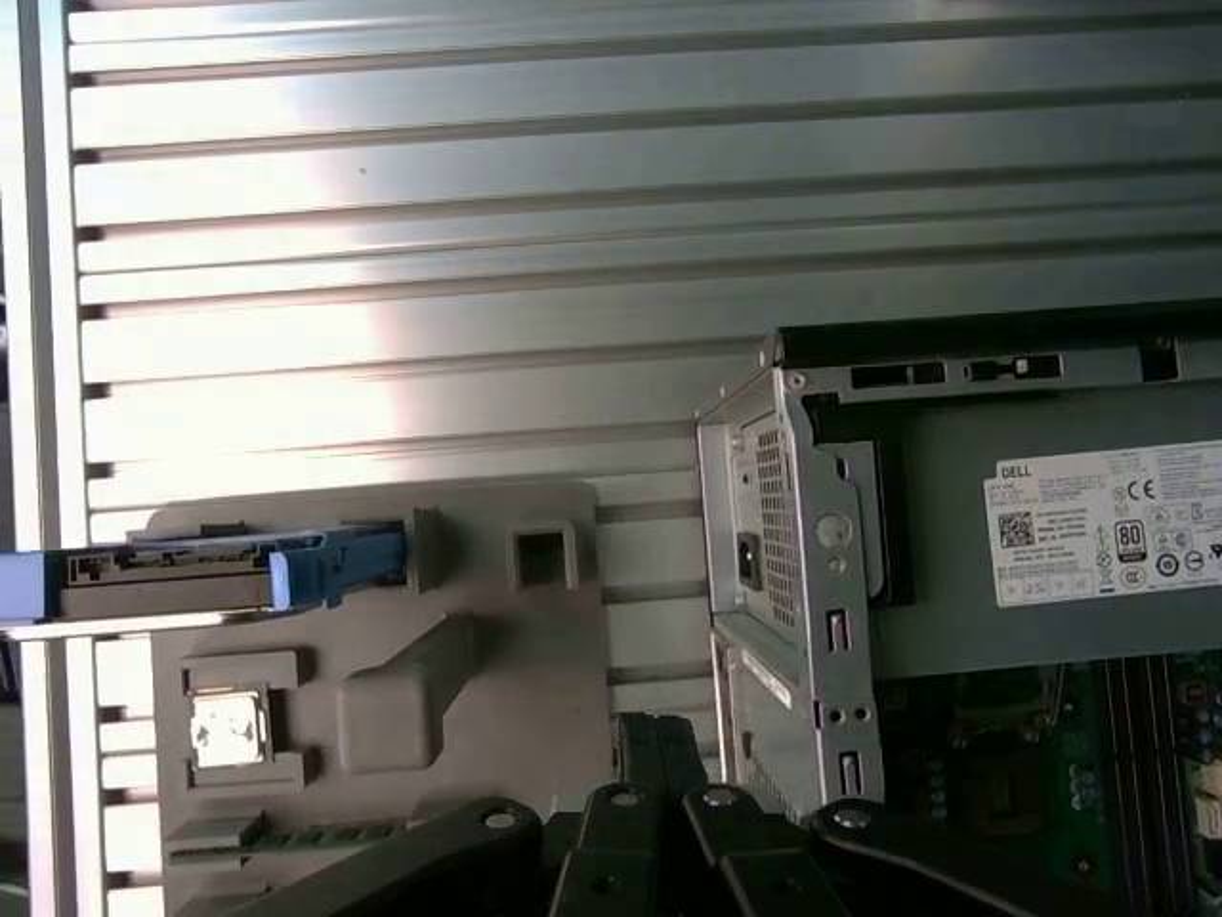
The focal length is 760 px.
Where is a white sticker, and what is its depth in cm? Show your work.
Position in the image: (1093, 524)
Opposite edges: (1101, 453), (1114, 596)
Size in pixels = sqrt((1114 - 1101)**2 + (596 - 453)**2) = 144 px
Physical size ~ 4.2 cm
Depth = focal length * physical size / size in pixels = 760 * 4.2 / 144 = 22.2 cm
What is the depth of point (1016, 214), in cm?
38.6
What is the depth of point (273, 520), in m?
0.36
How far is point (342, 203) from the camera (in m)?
0.38
